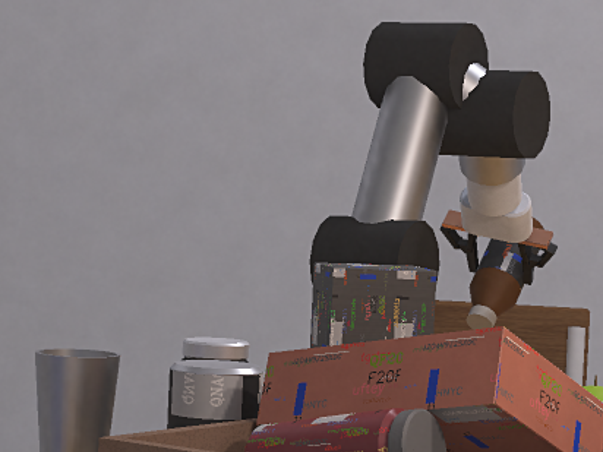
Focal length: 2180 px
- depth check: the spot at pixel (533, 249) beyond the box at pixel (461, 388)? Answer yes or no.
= Yes
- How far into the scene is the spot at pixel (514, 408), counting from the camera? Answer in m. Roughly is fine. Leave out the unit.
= 1.5
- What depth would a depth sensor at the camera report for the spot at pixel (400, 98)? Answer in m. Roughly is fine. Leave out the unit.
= 2.2
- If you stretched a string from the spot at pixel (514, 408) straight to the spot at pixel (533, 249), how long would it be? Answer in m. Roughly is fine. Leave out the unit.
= 0.9
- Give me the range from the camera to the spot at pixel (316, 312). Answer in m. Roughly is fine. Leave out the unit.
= 1.9
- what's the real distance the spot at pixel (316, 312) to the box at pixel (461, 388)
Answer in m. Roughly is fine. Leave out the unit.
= 0.4
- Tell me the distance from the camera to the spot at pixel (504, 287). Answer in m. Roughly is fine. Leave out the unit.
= 2.4
